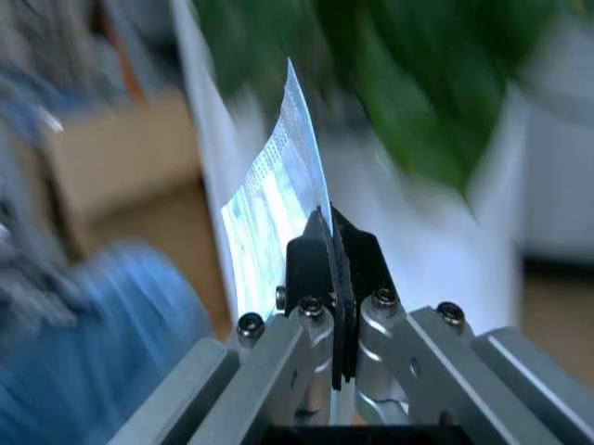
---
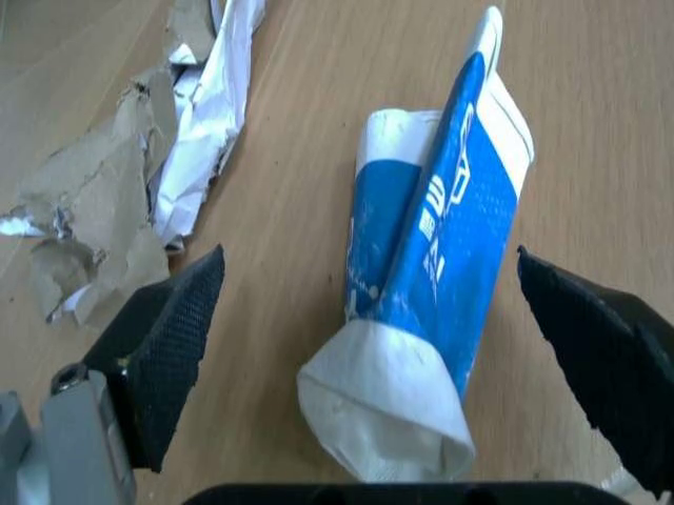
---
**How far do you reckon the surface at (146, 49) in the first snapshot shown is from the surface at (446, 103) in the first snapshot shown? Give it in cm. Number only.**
104.4

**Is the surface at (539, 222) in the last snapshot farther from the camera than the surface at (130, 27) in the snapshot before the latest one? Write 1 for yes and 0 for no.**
0

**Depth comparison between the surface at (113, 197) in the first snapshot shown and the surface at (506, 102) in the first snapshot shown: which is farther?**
surface at (113, 197) in the first snapshot shown

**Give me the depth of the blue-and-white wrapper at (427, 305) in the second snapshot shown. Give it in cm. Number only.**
10.6

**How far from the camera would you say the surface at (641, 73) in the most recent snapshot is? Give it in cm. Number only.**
17.0

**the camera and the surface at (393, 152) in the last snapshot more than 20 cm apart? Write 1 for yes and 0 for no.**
0

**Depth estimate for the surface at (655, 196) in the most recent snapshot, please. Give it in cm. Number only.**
15.0

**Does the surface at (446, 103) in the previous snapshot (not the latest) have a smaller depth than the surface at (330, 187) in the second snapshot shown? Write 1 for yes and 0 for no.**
0

